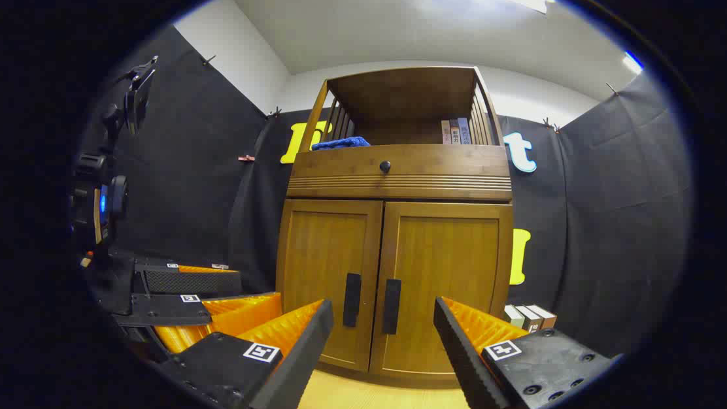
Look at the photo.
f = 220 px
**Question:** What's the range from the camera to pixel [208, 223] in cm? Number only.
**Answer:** 80.7

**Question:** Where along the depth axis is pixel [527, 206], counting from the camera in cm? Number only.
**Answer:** 85.7

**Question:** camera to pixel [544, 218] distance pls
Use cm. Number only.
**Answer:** 81.1

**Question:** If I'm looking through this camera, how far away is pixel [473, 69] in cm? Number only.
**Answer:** 53.7

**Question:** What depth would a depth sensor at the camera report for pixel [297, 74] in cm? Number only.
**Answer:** 199.8

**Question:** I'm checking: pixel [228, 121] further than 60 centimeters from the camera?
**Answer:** Yes.

